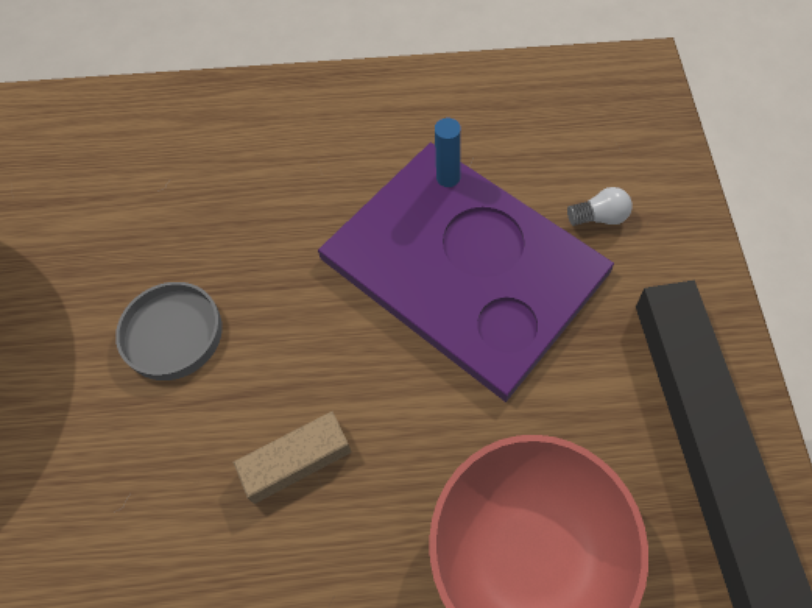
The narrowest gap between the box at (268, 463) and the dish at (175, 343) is 5.8 centimetres.
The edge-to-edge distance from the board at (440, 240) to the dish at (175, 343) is 6.1 centimetres.
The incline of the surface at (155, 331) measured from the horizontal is 0°.
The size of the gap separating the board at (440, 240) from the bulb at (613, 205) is 0.7 centimetres.
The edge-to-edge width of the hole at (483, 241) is 4.5 centimetres.
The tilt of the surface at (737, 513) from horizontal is 0°.
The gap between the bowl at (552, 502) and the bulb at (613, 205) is 12.8 centimetres.
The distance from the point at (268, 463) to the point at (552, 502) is 13.4 centimetres.
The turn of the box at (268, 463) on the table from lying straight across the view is 27°.
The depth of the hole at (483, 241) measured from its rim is 0.4 centimetres.
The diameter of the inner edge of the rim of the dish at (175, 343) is 4.9 centimetres.
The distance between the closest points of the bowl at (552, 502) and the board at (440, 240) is 3.0 centimetres.
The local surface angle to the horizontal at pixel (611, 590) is 52°.
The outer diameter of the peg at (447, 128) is 1.4 centimetres.
